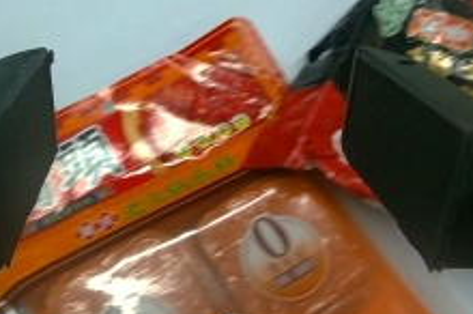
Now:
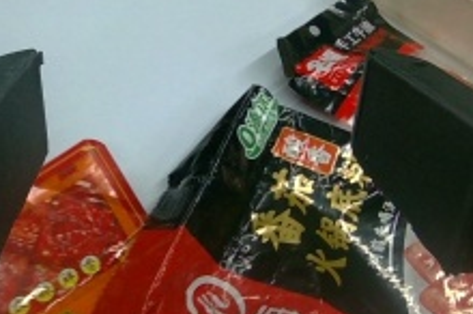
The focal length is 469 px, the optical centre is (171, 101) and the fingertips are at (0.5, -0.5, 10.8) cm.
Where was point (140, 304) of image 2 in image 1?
[293, 143]
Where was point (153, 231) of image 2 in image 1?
[297, 93]
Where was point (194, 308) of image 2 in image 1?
[341, 148]
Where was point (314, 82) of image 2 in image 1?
out of view
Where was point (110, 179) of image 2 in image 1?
[256, 52]
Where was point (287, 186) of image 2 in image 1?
[422, 60]
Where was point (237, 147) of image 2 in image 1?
[373, 25]
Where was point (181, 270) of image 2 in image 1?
[328, 118]
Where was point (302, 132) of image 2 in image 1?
[439, 12]
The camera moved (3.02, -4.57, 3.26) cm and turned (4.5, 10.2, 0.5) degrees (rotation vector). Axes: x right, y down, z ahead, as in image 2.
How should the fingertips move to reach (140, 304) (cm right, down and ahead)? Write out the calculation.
Same point in image 1: (293, 143)
Lens distortion: small
Without the rotation = (293, 143) rotated by (-4.5, -10.2, -0.5) degrees = (208, 178)
Disparity in y = 178 - 304 = -126 px
Pixels from centre = 178 - 101 = 77 px
Depth = (focal length * move down - pixels from centre * move ahead) / disparity = (469 * (-4.57) - 77 * 3.26) / (-126) = (-2143.33 - 251.02) / (-126) = -2394.35 / (-126) = 19.0 cm
Right of the camera = (x - centre x) * depth / focal length = (140 - 171) * 19.0 / 469 = -1.3 cm
Down from the camera = (y - centre y) * depth / focal length = (304 - 101) * 19.0 / 469 = 8.2 cm
Offset = (right, down, depth) - fingertips = (-1.3, 8.2, 19.0) - (0.5, -0.5, 10.8) = (-1.8, 8.7, 8.2) cm
If I closed now, would that point be between the fingertips? no
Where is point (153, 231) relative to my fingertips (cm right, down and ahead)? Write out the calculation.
Same point in image 1: (297, 93)
Lens distortion: small
Without the rotation = (297, 93) rotated by (-4.5, -10.2, -0.5) degrees = (211, 129)
Disparity in y = 129 - 231 = -102 px
Pixels from centre = 129 - 101 = 28 px
Depth = (focal length * move down - pixels from centre * move ahead) / disparity = (469 * (-4.57) - 28 * 3.26) / (-102) = (-2143.33 - 91.28) / (-102) = -2234.61 / (-102) = 21.9 cm
Right of the camera = (x - centre x) * depth / focal length = (153 - 171) * 21.9 / 469 = -0.8 cm
Down from the camera = (y - centre y) * depth / focal length = (231 - 101) * 21.9 / 469 = 6.1 cm
Offset = (right, down, depth) - fingertips = (-0.8, 6.1, 21.9) - (0.5, -0.5, 10.8) = (-1.3, 6.6, 11.1) cm
If I closed now, would that point be between the fingertips? no
